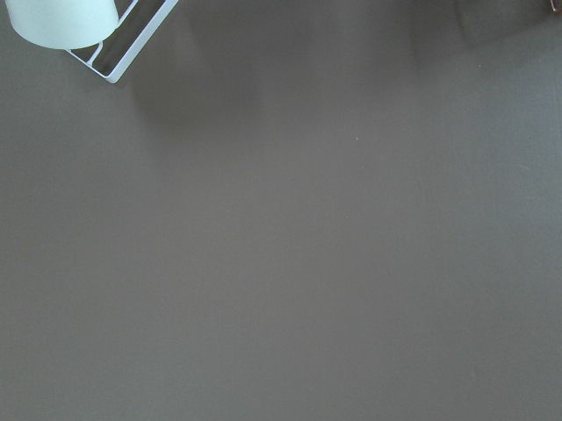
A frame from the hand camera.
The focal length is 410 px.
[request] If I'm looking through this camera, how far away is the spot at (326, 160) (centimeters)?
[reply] about 37.6 centimeters
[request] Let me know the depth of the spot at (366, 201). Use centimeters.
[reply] about 37.1 centimeters
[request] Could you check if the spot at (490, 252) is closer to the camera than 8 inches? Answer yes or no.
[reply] no
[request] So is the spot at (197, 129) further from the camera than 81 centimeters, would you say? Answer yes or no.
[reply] no
